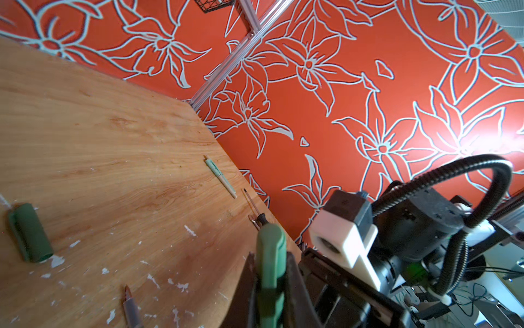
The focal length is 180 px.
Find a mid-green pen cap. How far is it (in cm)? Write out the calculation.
Location: (271, 249)
Edge pixels: (256, 275), (284, 275)
Size in the image = 284 - 256 = 28 px
Real size: about 1.1 cm
Depth = focal length * real size / size in the image = 180 * 1.1 / 28 = 7.1 cm
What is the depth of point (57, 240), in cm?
19.8
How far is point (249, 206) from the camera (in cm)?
58.7
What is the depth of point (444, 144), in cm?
63.0
